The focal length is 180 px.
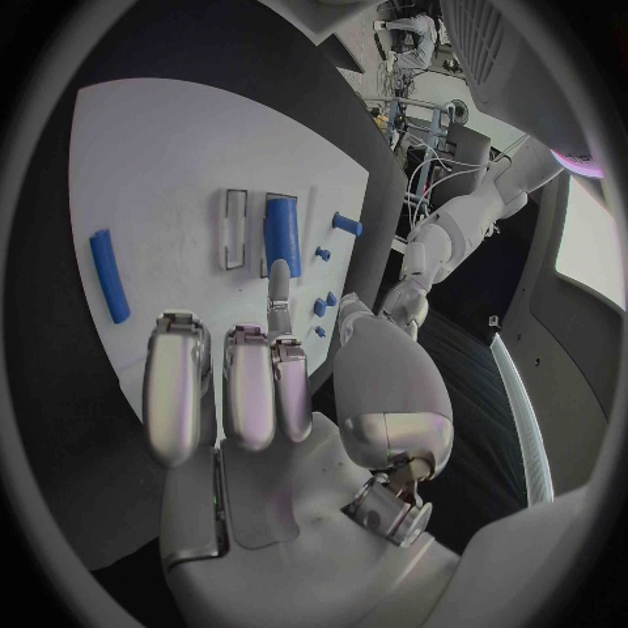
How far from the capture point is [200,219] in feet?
0.386

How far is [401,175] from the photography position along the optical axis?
0.448m

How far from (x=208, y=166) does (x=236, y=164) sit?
2.5cm

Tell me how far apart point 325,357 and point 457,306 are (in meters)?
2.558

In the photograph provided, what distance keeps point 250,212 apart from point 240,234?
0.018 meters

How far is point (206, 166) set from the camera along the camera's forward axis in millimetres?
103

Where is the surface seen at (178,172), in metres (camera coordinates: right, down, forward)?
(-0.093, -0.081, 0.089)

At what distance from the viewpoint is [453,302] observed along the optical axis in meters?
2.016

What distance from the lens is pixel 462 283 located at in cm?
185.5

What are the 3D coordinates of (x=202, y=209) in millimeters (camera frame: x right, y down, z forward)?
(-85, -66, 115)

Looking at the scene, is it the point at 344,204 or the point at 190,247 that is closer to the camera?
the point at 190,247

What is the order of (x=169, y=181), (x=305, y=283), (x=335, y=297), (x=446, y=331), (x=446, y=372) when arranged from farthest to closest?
1. (x=446, y=331)
2. (x=446, y=372)
3. (x=335, y=297)
4. (x=305, y=283)
5. (x=169, y=181)

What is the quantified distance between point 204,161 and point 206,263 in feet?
0.225

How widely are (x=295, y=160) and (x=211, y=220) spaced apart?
103mm

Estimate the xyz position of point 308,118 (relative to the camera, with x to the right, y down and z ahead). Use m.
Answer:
(-0.002, -0.174, 0.150)

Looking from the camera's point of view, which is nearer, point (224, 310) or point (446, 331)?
point (224, 310)

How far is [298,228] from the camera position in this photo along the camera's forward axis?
0.681ft

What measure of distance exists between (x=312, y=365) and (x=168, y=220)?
36.9 centimetres

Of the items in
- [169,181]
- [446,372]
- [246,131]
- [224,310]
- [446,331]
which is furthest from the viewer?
[446,331]

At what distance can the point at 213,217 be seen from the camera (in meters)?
0.126

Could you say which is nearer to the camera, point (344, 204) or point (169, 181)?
point (169, 181)

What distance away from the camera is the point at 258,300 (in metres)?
0.203

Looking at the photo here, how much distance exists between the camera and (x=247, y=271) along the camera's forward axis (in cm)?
17.7
